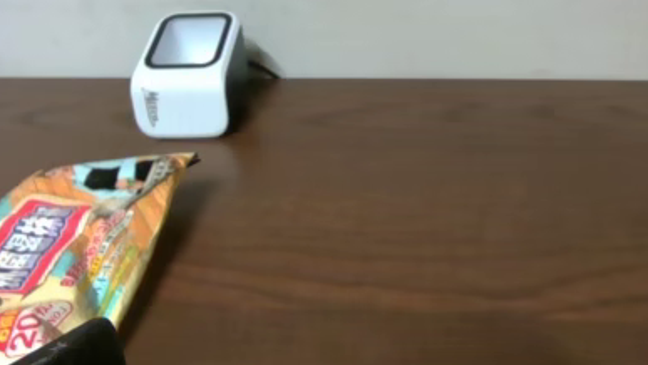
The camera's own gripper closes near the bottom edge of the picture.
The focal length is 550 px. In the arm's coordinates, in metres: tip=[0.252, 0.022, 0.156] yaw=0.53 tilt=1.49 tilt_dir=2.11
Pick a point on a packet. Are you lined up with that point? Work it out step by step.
Packet: pixel (42, 272)
Going straight down, the gripper lands: below the image
Error right in the image ≈ -0.199 m
Error up in the image ≈ 0.165 m
Image right, in the arm's axes = (cos(yaw), sin(yaw)) = (cos(0.53), sin(0.53)) = (0.863, 0.506)
Image up, in the arm's axes = (-sin(yaw), cos(yaw)) = (-0.506, 0.863)
Move = error right · image right + error up · image up = -0.199 · (0.863, 0.506) + 0.165 · (-0.506, 0.863) = (-0.255, 0.042) m
Target = tip + move = (0.252, 0.022) + (-0.255, 0.042) = (-0.003, 0.064) m
Distance to move = √((-0.255)² + 0.042²) = 0.258 m
Lined up (within 0.02 m)? 0.258 ≥ 0.02, so no
